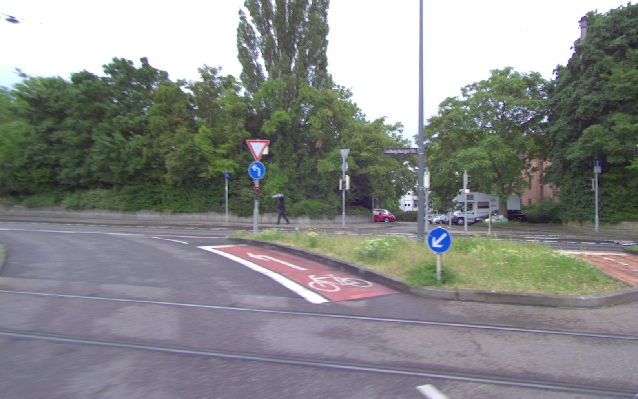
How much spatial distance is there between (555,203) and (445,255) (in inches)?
1227

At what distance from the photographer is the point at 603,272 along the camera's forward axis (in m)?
6.74

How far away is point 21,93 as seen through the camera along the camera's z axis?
25.8 meters

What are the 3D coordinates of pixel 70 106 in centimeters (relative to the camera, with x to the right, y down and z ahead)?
(-1639, -588, 2648)

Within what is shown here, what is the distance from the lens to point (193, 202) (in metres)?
25.1

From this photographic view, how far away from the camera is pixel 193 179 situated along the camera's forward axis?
2503cm

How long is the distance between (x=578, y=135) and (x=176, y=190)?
81.3 feet

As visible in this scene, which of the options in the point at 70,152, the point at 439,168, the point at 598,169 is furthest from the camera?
the point at 439,168

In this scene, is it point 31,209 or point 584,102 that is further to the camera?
point 31,209

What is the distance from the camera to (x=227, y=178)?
24.8 metres

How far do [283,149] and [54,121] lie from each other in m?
15.4

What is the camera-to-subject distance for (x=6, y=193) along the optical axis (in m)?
27.8

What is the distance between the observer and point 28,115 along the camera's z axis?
27226 millimetres

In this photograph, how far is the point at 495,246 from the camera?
377 inches

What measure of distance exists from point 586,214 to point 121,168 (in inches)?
1119

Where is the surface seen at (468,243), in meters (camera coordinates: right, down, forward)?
(4.04, 1.14, 10.33)

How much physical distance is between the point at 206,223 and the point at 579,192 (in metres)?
21.8

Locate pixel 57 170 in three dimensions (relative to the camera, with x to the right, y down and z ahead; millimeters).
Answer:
(-17522, -1855, 27018)

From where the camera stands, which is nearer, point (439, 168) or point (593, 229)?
point (593, 229)

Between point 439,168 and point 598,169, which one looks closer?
point 598,169

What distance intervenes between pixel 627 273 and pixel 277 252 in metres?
7.55

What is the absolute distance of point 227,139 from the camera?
86.7 feet

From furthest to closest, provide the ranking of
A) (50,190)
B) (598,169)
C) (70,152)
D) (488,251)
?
(50,190), (70,152), (598,169), (488,251)
